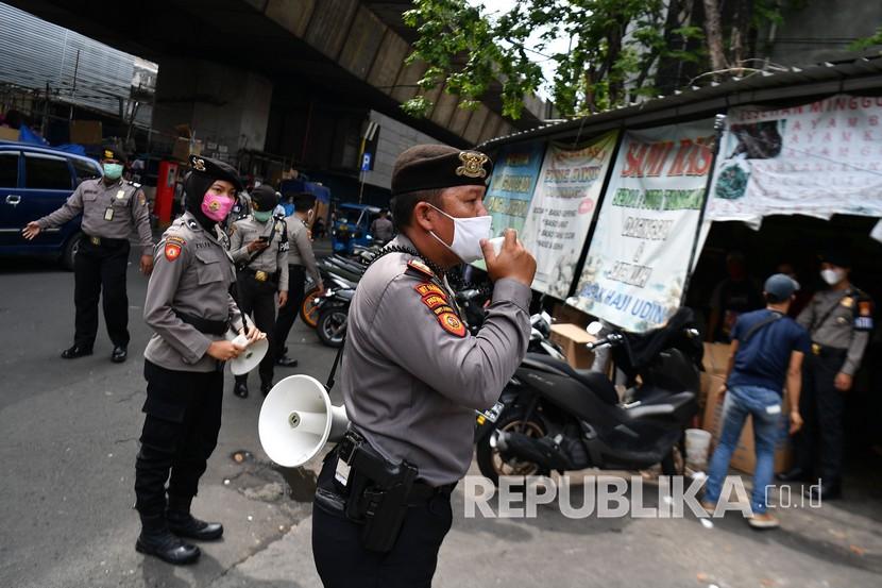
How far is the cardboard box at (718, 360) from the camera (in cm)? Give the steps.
Opposite edges: (715, 342), (715, 374)
Real size ≈ 30.5 cm
Apparent size = 374 − 342 = 32 px
Focal length ≈ 610 px
Depth = focal length × real size / apparent size = 610 × 30.5 / 32 = 581.4 cm
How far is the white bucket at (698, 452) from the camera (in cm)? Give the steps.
Opposite edges: (700, 428), (693, 469)
Real size ≈ 34.7 cm
Apparent size = √((700 − 693)² + (469 − 428)²) = 42 px
Depth = focal length × real size / apparent size = 610 × 34.7 / 42 = 504.0 cm
